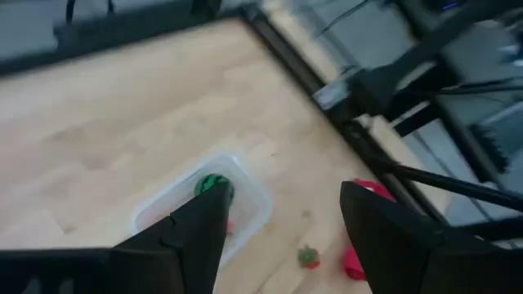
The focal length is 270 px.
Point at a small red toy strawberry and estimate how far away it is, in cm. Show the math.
Position in the image: (307, 253)
Edge pixels: (298, 256), (319, 256)
Apparent size = 319 − 298 = 21 px
True size ≈ 3.7 cm
Distance = focal length × true size / apparent size = 270 × 3.7 / 21 = 47.6 cm
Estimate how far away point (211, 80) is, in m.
0.539
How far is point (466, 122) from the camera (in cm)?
77.8
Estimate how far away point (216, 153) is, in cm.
47.7
